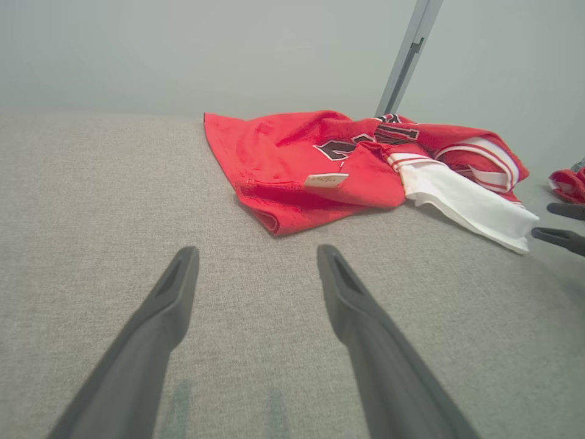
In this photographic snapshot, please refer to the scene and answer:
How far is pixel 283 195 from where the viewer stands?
24.6 centimetres

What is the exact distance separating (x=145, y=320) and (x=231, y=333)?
0.10 meters

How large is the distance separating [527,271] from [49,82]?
2.713ft

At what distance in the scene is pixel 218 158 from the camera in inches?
11.80

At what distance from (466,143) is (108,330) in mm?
373

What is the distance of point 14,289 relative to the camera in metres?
0.15

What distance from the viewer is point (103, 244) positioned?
18.7cm

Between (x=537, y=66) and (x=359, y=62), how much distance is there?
531 mm

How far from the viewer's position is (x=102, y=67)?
1.878ft

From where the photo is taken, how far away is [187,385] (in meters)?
0.14

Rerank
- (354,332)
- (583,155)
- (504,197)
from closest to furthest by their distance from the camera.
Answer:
(354,332) < (504,197) < (583,155)

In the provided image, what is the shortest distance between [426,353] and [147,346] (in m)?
0.18

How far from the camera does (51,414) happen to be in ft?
0.40

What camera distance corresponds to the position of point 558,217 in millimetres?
389

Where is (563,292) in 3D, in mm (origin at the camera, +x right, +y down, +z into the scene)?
(229, 62, 273)

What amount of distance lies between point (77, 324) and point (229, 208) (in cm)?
13.0

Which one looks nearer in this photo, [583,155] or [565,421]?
[565,421]

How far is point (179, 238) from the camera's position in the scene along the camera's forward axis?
0.21 meters

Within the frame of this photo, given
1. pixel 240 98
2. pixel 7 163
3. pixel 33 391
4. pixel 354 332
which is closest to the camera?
pixel 354 332

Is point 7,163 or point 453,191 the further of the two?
point 453,191

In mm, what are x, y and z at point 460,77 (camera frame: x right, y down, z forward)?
(443, -376, 831)

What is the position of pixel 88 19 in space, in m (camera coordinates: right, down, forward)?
(-0.383, -0.378, 0.513)

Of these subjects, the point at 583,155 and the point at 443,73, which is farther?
the point at 583,155
